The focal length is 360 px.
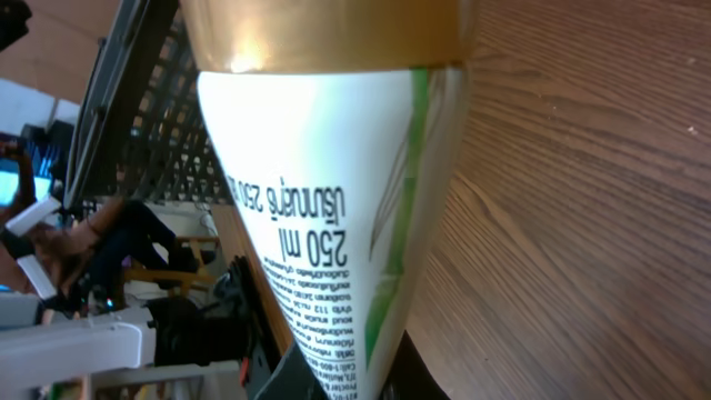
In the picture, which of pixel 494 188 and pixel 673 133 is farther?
pixel 494 188

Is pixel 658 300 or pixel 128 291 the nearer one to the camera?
pixel 658 300

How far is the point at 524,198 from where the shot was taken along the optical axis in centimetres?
32.7

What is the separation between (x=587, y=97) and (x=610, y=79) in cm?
2.0

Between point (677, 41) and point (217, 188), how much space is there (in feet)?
1.911

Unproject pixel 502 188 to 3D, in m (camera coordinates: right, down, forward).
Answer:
(0.144, -0.010, 0.344)

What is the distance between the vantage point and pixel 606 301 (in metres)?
0.267

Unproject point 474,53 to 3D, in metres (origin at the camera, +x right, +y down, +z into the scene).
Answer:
(0.137, -0.161, 0.400)

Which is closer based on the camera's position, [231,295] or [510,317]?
[510,317]

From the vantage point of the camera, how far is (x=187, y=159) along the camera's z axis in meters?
0.529

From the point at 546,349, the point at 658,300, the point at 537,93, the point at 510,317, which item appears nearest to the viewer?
the point at 658,300

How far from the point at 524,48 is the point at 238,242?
22.37 inches

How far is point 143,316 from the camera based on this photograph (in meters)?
0.451

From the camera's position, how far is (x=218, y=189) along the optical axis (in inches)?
23.63

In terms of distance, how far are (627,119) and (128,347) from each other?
567 millimetres

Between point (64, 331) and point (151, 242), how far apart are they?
1.862m

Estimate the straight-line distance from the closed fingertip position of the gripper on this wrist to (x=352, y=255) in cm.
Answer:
4.5

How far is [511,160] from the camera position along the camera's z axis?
1.128 feet

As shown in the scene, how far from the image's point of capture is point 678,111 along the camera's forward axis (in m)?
0.261

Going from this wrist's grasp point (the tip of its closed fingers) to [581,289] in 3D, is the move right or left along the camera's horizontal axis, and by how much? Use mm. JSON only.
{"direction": "right", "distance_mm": 180}

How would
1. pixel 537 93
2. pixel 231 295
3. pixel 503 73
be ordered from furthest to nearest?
1. pixel 231 295
2. pixel 503 73
3. pixel 537 93

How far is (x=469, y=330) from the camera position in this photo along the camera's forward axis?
1.101ft

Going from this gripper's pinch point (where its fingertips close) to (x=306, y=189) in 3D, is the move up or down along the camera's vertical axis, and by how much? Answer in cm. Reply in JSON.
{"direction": "up", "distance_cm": 3.6}

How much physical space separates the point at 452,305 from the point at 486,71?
24.6cm

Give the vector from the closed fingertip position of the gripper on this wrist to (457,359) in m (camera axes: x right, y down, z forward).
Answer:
(0.099, 0.117, 0.243)

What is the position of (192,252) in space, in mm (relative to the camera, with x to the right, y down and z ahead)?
(-988, 336, 2227)

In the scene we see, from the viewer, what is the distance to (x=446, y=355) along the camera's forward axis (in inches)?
13.63
